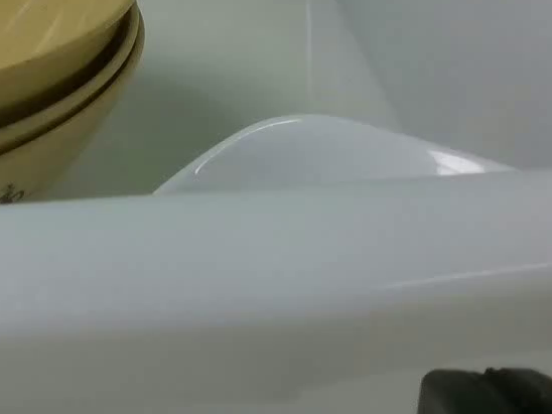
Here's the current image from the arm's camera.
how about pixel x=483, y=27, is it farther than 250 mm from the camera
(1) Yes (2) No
1
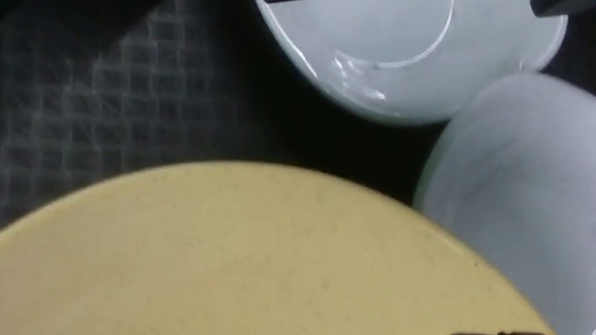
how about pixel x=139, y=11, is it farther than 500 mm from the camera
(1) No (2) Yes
1
